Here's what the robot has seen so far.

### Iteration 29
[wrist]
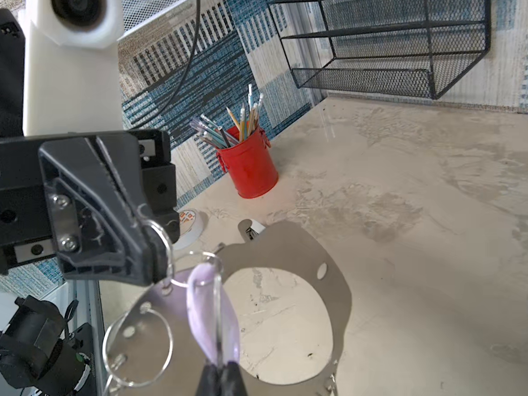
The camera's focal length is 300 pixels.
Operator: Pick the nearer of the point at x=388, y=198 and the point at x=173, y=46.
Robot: The point at x=388, y=198
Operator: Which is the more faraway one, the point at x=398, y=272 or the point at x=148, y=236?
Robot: The point at x=398, y=272
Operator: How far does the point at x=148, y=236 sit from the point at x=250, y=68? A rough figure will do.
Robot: 73 cm

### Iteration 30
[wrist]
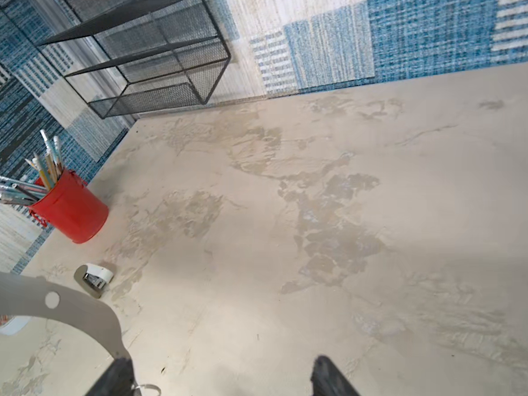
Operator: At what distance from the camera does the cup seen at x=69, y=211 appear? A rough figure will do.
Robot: 50 cm
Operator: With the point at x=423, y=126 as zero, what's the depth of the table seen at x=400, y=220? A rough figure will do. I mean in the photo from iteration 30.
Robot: -7 cm
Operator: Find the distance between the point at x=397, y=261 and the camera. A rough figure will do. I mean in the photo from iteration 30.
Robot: 32 cm
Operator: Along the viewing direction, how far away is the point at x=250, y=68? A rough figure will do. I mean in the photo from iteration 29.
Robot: 77 cm
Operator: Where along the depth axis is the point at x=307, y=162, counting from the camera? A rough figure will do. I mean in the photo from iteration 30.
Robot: 45 cm
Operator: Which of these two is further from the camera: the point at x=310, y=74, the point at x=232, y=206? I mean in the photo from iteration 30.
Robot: The point at x=310, y=74
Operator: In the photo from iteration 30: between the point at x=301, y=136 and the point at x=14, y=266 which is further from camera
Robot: The point at x=14, y=266
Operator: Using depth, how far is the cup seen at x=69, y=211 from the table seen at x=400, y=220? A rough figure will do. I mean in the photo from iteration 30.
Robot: 52 cm
